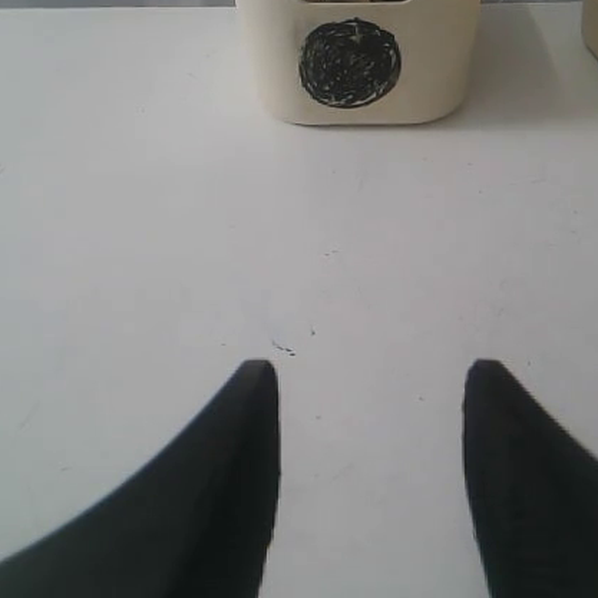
**Question:** Project the fingertip-to-circle bin @ x=362, y=60 vector onto the approach axis: how long is it?
1: 76.3cm 2: 36.5cm 3: 17.5cm 4: 159.3cm
**Answer:** 2

**Question:** Give the two-axis move, ignoring depth, that centers the gripper on the circle bin @ x=362, y=60. (Unit: cm)
**Answer:** Left by 0.2cm and up by 0.9cm

